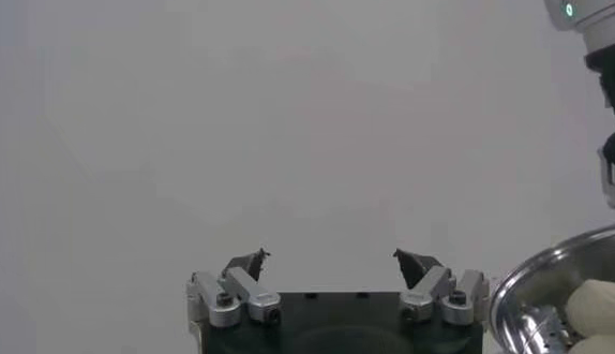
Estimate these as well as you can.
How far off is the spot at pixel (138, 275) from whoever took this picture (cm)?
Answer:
About 57.9 cm.
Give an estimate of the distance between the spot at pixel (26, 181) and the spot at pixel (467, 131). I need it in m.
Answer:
About 0.745 m.
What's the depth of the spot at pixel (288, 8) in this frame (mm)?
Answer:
About 589 mm.
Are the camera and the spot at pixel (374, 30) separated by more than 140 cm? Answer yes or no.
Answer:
No.
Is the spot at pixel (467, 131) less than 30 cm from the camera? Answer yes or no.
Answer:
No.
